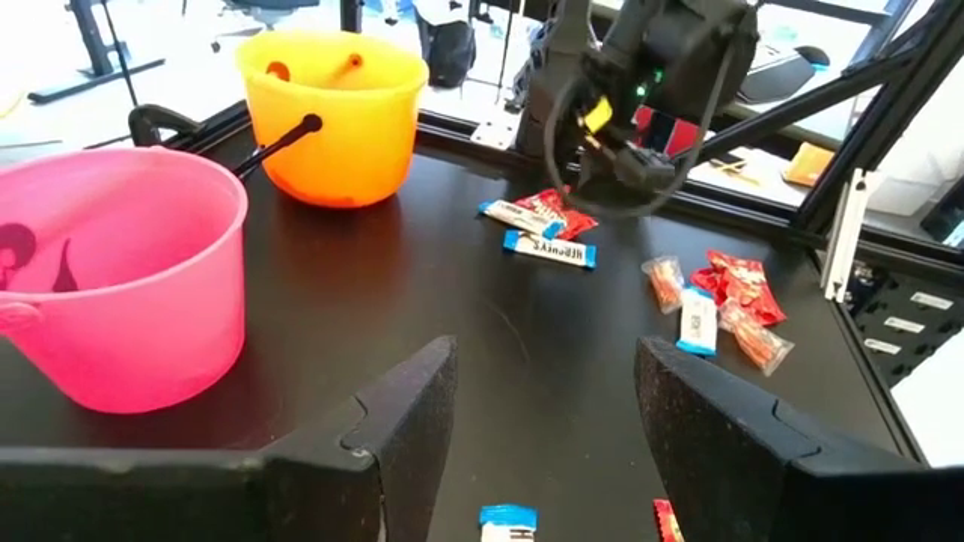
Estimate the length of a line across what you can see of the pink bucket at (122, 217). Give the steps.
Real span ≈ 16.9 cm
Edges: (123, 149), (123, 411)
Span in the image = 411 - 149 = 262 px
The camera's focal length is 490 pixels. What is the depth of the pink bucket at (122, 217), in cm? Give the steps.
Distance = focal length * real span / span in the image = 490 * 16.9 / 262 = 31.6 cm
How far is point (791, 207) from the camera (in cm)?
63.0
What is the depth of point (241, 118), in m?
0.600
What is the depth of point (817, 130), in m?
0.741
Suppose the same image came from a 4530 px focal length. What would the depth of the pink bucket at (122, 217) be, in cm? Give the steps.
Distance = focal length * real span / span in the image = 4530 * 16.9 / 262 = 292.2 cm
